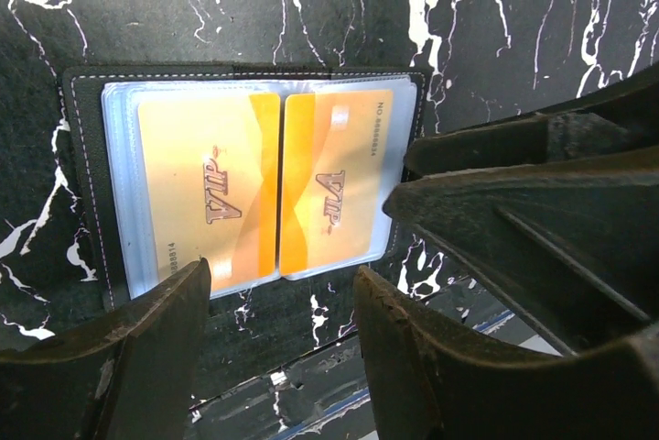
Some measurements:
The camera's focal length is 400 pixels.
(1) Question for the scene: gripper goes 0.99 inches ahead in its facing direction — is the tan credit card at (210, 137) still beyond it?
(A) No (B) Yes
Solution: B
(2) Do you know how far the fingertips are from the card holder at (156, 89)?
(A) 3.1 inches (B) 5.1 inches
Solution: A
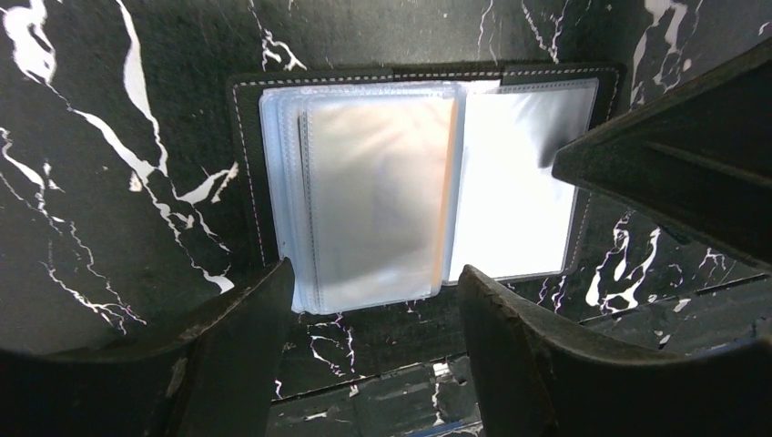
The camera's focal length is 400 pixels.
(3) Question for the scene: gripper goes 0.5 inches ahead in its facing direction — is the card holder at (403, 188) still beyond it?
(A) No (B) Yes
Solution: B
